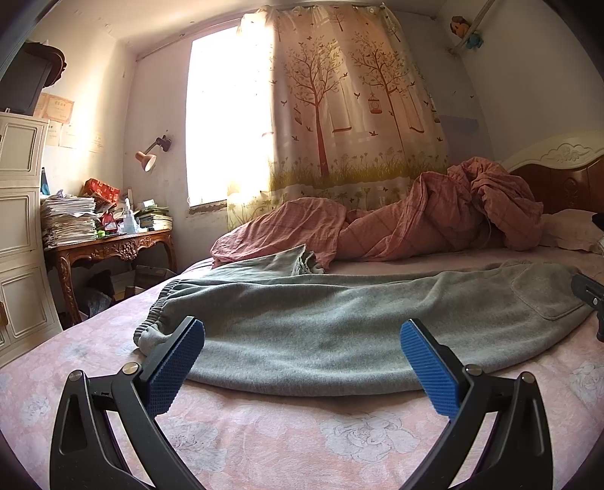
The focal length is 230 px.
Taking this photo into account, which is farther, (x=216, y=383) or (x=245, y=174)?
(x=245, y=174)

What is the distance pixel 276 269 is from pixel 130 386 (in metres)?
0.528

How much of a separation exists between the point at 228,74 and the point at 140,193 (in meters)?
1.111

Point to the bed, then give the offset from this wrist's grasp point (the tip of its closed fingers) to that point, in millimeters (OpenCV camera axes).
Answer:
(264, 434), offset (-32, 126, 24)

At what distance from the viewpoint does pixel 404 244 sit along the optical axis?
2.280ft

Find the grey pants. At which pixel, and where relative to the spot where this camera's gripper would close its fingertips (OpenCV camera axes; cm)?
(321,324), offset (2.8, 6.9, 18.3)

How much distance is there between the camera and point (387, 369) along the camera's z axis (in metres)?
0.216

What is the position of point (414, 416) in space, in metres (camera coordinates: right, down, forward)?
(0.101, 0.149, 0.150)

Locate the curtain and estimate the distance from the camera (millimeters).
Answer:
(351, 113), 1168 millimeters

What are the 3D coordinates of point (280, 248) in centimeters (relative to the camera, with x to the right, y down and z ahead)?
(-7.5, -1.0, 82.7)

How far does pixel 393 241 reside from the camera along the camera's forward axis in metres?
0.708

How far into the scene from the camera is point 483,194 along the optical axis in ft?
1.924

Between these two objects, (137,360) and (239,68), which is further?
(239,68)

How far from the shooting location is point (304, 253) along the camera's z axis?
0.569 meters

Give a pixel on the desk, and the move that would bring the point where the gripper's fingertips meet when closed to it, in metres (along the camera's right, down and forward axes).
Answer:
[113, 245], offset (-0.932, -0.063, 0.739)

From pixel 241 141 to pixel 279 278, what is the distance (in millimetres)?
1150

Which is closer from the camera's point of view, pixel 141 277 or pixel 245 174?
pixel 141 277

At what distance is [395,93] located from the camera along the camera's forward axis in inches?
45.18

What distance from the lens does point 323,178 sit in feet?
4.403

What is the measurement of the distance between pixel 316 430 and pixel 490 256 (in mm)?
745

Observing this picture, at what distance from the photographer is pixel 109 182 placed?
1.282m
